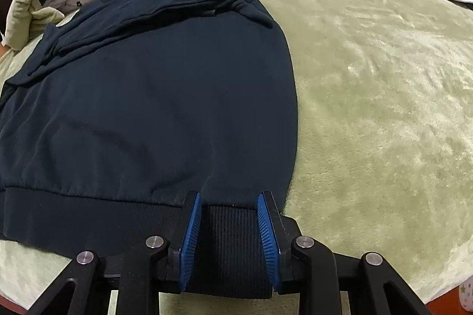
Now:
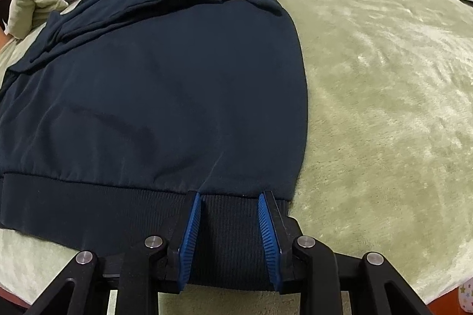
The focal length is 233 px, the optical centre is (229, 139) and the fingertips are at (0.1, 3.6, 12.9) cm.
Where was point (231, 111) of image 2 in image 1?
[224, 125]
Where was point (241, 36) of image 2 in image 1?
[233, 50]
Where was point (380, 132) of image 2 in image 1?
[370, 142]
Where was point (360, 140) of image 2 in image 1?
[350, 151]
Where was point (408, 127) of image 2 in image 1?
[398, 136]
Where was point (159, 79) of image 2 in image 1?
[155, 95]
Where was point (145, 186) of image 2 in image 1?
[142, 199]
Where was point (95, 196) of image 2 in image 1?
[96, 209]
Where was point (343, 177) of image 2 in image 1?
[334, 188]
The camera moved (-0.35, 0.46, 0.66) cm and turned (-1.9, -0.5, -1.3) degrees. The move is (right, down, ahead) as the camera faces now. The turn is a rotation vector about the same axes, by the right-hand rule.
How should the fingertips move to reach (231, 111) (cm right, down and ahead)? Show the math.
Same point in image 1: (224, 125)
Lens distortion: small
Without the rotation = (224, 125) rotated by (1.9, 0.5, 1.3) degrees = (226, 117)
Parallax in y = 117 - 111 = 6 px, too small to triangulate
Depth by eye ≈ 17.1 cm
Right of the camera = (x - centre x) · depth / focal length = (231 - 229) · 17.1 / 233 = 0.1 cm
Down from the camera = (y - centre y) · depth / focal length = (111 - 139) · 17.1 / 233 = -2.1 cm
Offset = (right, down, depth) - fingertips = (0.1, -2.1, 17.1) - (0.1, 3.6, 12.9) = (0.0, -5.7, 4.2) cm
Is that point where the fingertips would close? no
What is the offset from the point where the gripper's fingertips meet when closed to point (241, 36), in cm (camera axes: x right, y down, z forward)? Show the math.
Same point in image 1: (233, 50)
Lens distortion: small
Without the rotation = (233, 50) rotated by (1.9, 0.5, 1.3) degrees = (237, 41)
Parallax in y = 41 - 36 = 5 px, too small to triangulate
Depth by eye ≈ 22.0 cm
Right of the camera ≈ 1.2 cm
Down from the camera ≈ -10.5 cm
Offset = (right, down, depth) - fingertips = (1.2, -10.5, 22.0) - (0.1, 3.6, 12.9) = (1.1, -14.1, 9.1) cm
Is that point where the fingertips would close? no
